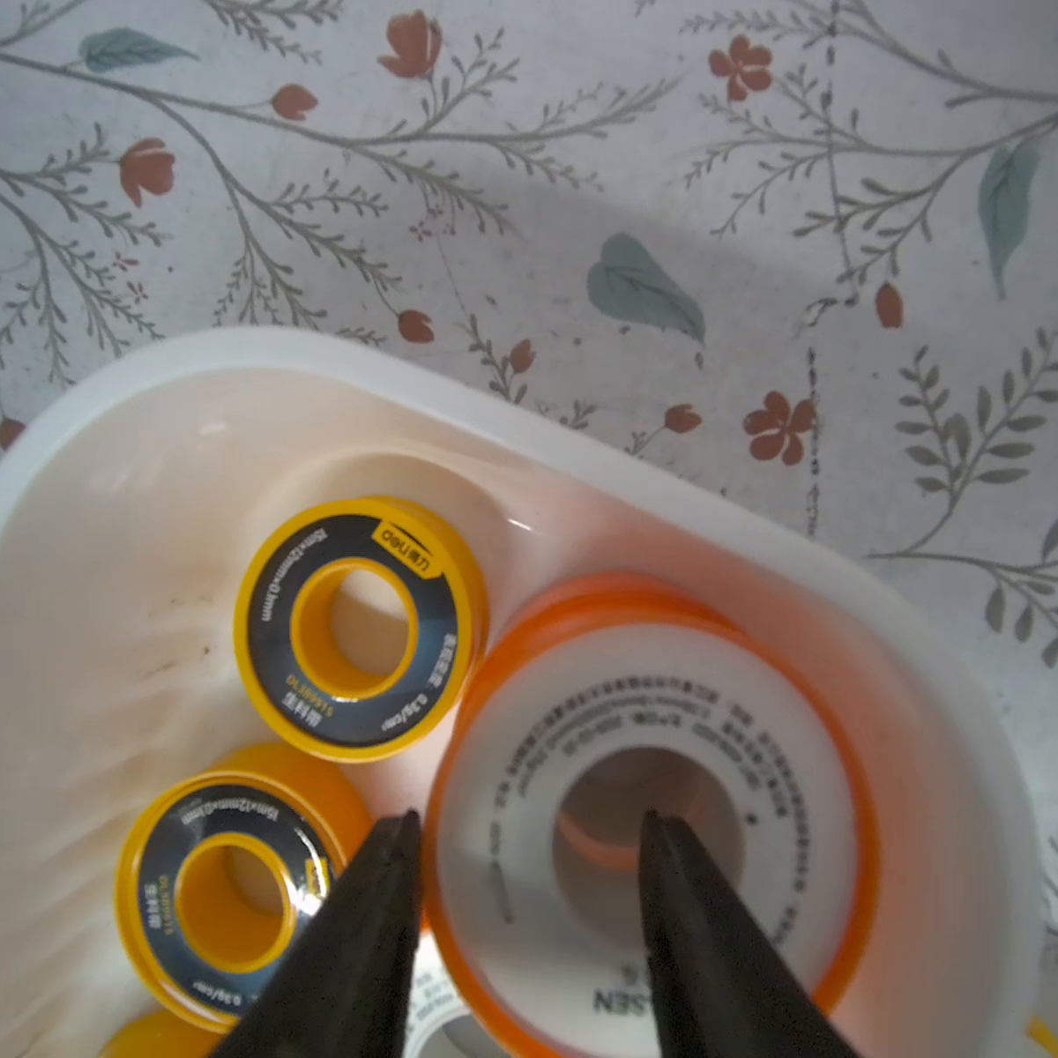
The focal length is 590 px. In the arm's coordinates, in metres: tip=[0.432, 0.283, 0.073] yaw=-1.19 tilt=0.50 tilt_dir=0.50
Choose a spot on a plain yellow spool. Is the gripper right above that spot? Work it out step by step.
Plain yellow spool: at (338, 711)
Spot straight below the gripper: (531, 847)
Offset right in the picture ≈ -0.046 m
Offset up in the picture ≈ 0.012 m
Picture right, in the arm's axes = (cos(yaw), sin(yaw)) = (cos(-1.19), sin(-1.19)) = (0.372, -0.928)
Picture up, in the arm's axes = (-sin(yaw), cos(yaw)) = (0.928, 0.372)
Move = offset right × picture right + offset up × picture up = -0.046 × (0.372, -0.928) + 0.012 × (0.928, 0.372) = (-0.006, 0.047) m
New position = tip + move = (0.432, 0.283) + (-0.006, 0.047) = (0.426, 0.330) m
Distance to move = √((-0.006)² + 0.047²) = 0.047 m
Lined up (within 0.02 m)? 0.047 ≥ 0.02, so no
